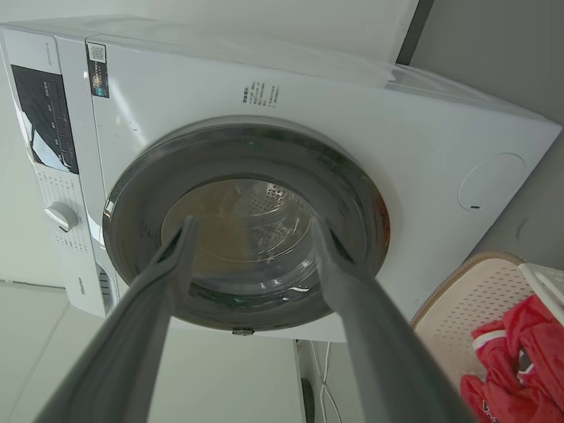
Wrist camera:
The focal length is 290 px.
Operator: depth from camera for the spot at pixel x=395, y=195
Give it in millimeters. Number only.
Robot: 505
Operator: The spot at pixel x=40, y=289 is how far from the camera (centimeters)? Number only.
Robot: 124
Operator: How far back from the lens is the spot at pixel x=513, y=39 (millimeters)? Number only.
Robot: 601
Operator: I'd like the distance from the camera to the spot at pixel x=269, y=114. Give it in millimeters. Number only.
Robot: 401
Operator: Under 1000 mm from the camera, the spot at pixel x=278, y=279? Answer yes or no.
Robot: Yes
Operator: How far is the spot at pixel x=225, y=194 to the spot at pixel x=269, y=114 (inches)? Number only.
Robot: 7
